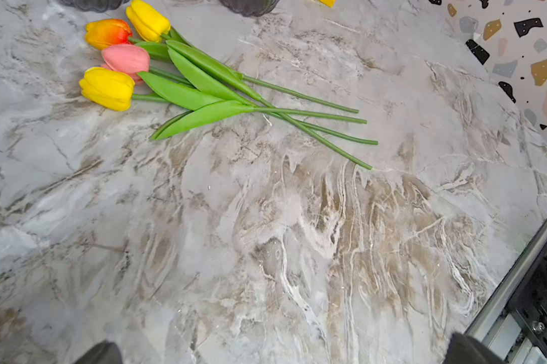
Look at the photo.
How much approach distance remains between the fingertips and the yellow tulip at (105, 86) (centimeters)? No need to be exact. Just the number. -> 24
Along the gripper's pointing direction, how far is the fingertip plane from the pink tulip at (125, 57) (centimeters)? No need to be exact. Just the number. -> 27
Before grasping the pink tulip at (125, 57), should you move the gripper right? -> no
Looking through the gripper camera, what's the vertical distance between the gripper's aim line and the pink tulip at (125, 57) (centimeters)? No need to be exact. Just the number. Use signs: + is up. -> 3
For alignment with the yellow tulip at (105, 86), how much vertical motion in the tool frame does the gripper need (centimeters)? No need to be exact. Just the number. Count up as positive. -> 1
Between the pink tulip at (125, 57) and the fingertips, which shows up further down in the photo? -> the fingertips
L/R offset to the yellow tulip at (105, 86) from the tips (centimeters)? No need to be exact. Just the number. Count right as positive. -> -16
